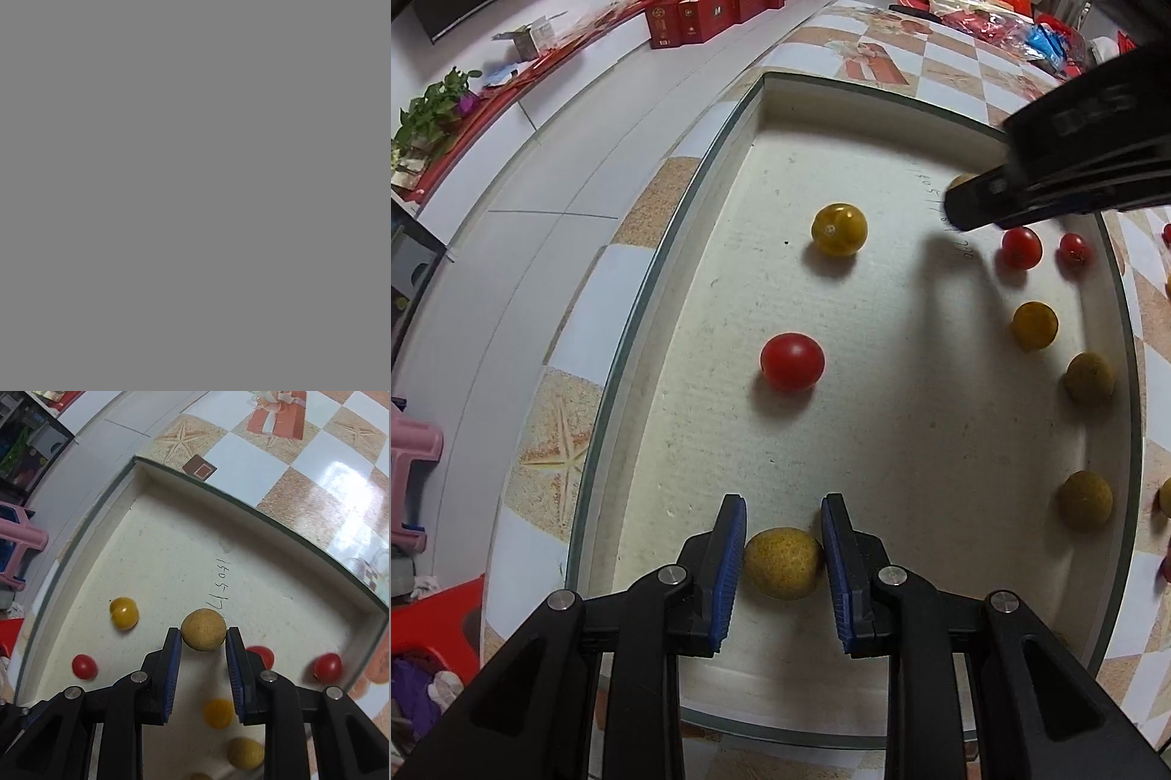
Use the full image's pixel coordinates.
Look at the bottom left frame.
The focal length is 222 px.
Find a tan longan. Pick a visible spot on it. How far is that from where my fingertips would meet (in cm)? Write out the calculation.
Where the fingertips would meet: pixel (204, 640), depth ≈ 12.9 cm
Tan longan: pixel (203, 630), depth ≈ 11.5 cm
Ahead = object depth − fingertip depth = 11.5 − 12.9 = -1.4 cm
Right of the fingertips ≈ 0.0 cm
Down from the fingertips ≈ -1.0 cm
Straight-line distance = √(ahead² + right² + down²) = √((-1.4)² + 0.0² + (-1.0)²) = 1.7 cm
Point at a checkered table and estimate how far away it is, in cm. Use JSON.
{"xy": [345, 484], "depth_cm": 14.4}
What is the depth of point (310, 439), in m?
0.154
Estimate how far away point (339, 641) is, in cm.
12.8
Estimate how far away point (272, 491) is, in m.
0.157
